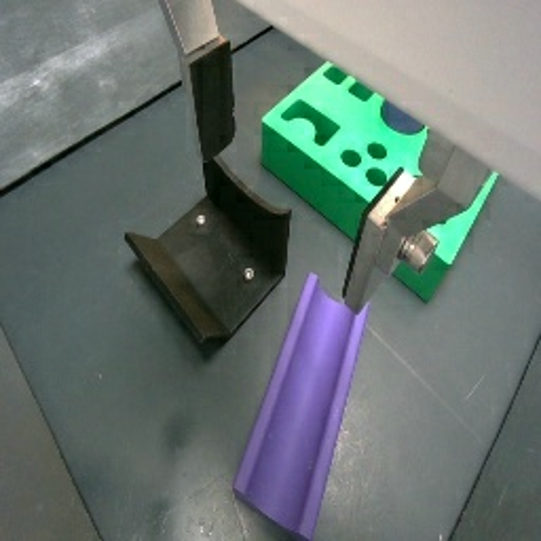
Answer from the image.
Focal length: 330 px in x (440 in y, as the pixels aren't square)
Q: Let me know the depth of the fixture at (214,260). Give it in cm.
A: 34.1
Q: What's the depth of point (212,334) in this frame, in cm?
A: 27.9
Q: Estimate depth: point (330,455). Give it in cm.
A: 23.3
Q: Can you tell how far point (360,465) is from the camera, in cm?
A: 26.2
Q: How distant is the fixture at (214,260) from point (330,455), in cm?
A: 18.0
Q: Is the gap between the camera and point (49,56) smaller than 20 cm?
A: no
